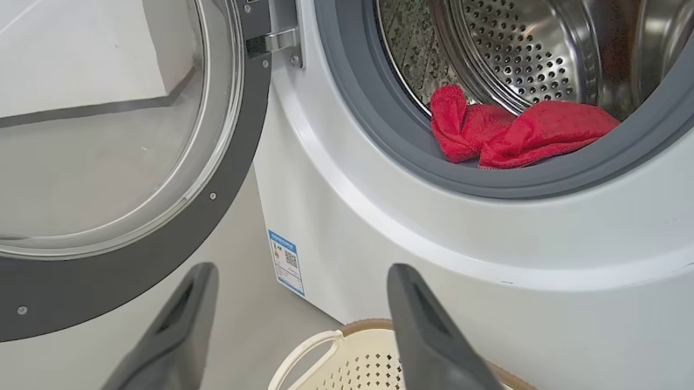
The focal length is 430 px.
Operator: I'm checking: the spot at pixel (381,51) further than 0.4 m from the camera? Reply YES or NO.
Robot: YES
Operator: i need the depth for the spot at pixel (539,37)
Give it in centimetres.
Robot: About 68.4 cm
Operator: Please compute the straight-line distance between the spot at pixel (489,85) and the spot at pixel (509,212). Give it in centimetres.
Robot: About 42.0 cm
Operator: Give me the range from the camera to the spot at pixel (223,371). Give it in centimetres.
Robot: About 60.4 cm
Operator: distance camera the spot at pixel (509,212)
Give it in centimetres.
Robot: About 40.0 cm
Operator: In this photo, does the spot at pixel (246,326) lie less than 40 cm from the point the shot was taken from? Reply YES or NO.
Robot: NO
